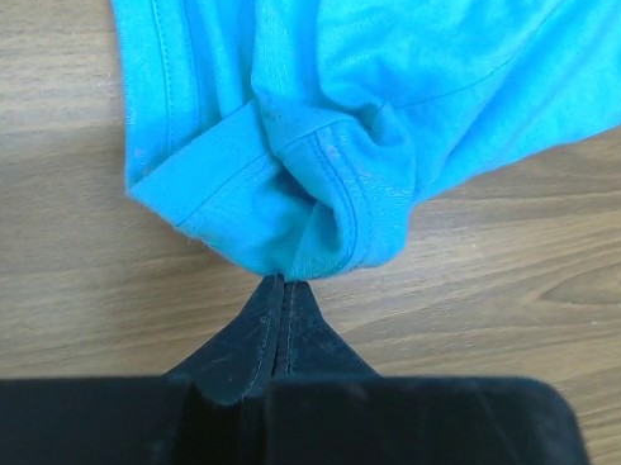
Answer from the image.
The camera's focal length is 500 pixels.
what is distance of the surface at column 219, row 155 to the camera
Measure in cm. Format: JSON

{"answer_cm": 15.5}

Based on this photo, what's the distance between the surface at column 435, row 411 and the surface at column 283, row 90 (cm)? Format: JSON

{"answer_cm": 14.1}

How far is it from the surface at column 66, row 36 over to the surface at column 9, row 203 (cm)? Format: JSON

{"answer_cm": 5.7}

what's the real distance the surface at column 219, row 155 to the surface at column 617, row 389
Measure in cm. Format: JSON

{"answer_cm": 22.6}

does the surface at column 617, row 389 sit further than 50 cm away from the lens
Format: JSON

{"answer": false}

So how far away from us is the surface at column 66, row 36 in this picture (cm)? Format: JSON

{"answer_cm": 15.5}

